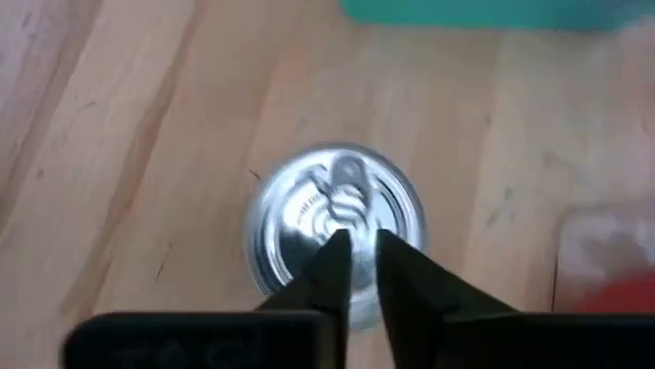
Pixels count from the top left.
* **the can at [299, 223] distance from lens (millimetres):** 148
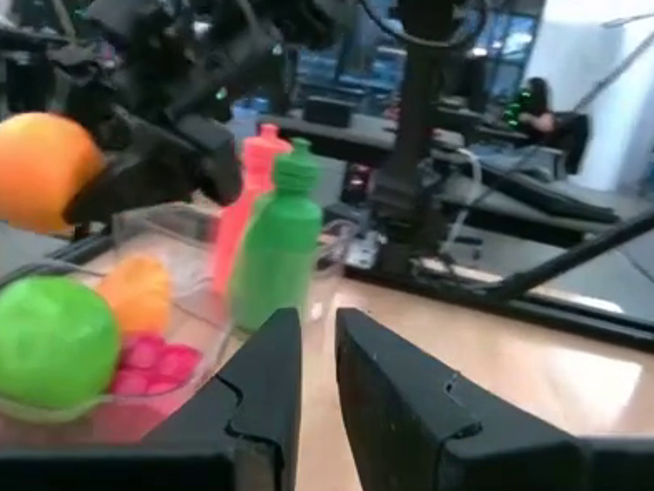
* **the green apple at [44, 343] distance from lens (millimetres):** 262
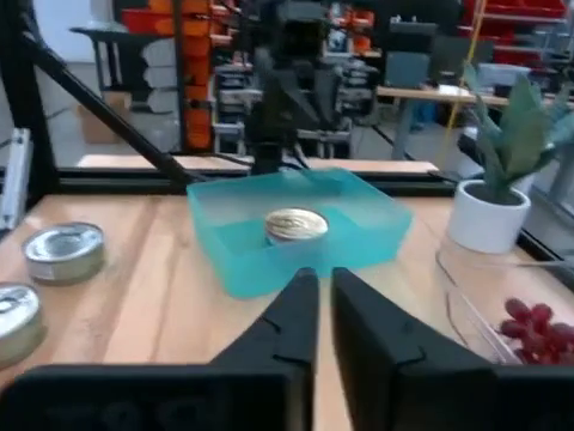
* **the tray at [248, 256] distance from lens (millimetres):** 404
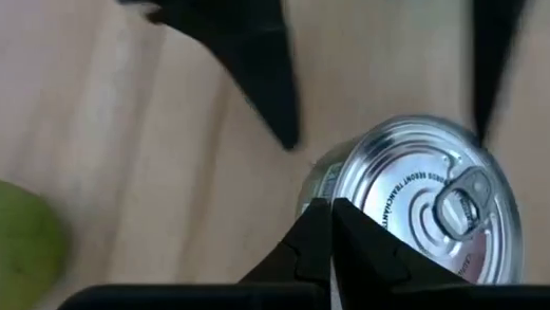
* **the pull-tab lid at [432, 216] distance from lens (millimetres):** 117
